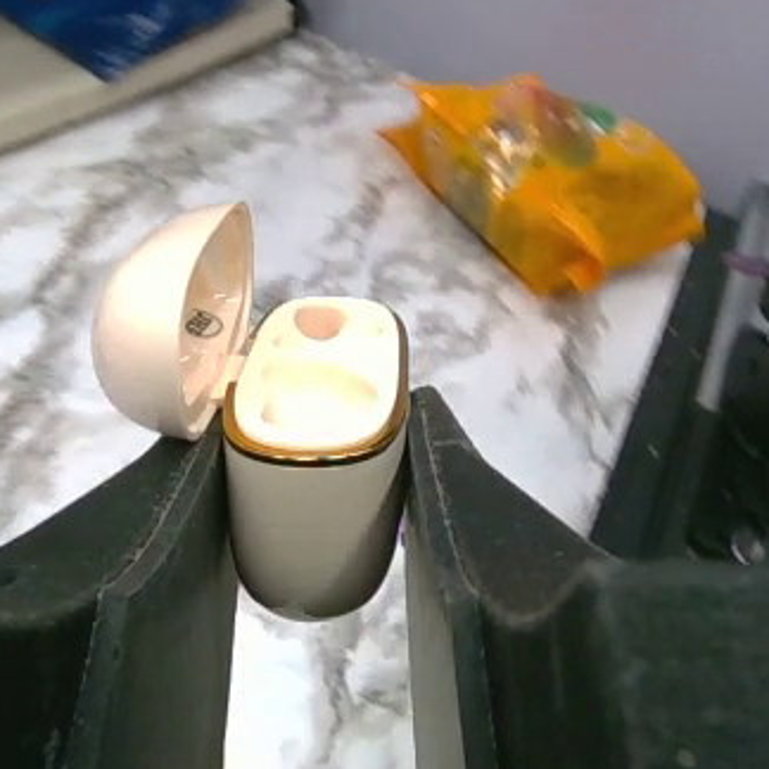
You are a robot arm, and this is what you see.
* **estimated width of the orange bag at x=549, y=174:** 0.12 meters.
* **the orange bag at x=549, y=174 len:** 0.17 meters.
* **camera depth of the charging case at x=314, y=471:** 0.11 meters.
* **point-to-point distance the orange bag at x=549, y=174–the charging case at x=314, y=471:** 0.50 meters.
